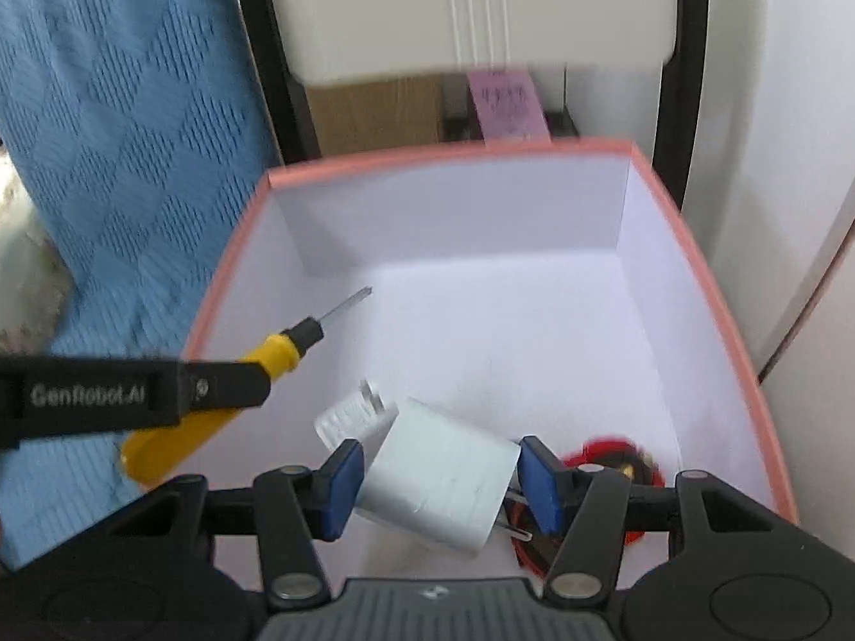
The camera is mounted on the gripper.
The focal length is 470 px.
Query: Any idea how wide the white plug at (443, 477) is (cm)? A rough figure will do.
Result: 4
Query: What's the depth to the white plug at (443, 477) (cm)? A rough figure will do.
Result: 13
